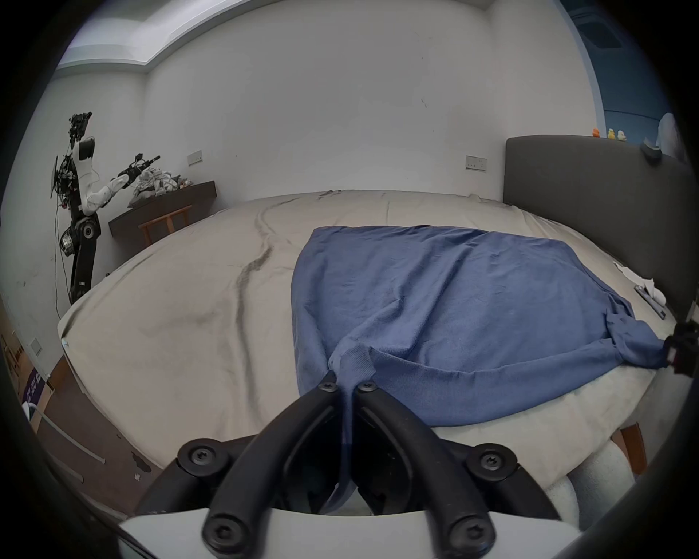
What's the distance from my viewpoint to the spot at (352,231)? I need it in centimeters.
47.5 centimeters
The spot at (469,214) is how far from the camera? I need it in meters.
0.697 meters
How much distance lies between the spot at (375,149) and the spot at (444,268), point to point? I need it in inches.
48.1 inches
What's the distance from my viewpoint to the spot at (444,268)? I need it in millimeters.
302 millimeters
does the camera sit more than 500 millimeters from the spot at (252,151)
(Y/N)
Y
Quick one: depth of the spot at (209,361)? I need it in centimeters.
17.6 centimeters
